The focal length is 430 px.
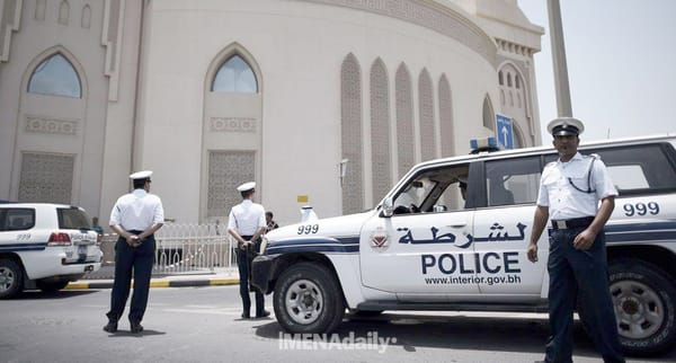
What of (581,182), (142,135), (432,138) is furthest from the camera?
(432,138)

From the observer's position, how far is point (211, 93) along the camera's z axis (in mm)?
16641

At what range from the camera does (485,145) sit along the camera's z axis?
4.66 metres

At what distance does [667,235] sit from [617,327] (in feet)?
2.85

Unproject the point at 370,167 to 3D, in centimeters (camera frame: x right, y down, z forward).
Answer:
(135, -59, 1805)

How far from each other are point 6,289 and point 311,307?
21.4ft

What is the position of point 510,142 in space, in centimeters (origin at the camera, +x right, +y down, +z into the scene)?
(364, -82, 903)

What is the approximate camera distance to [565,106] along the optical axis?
21.6 feet

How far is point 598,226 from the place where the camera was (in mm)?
2945

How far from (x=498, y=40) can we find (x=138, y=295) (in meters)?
31.4

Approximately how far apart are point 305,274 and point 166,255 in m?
9.84

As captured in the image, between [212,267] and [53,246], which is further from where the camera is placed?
[212,267]

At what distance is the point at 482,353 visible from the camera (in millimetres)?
3744

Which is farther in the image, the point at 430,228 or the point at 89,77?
the point at 89,77

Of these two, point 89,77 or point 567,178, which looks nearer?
point 567,178

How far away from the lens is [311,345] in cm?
413

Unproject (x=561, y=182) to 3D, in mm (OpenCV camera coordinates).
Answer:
(1677, 4, 3221)

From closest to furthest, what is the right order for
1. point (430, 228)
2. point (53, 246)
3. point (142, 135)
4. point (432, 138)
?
1. point (430, 228)
2. point (53, 246)
3. point (142, 135)
4. point (432, 138)

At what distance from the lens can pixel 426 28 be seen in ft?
66.9

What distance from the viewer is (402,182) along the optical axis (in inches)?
185

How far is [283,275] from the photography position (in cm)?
471

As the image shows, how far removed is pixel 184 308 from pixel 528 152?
216 inches

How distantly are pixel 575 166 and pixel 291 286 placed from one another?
2.95 m
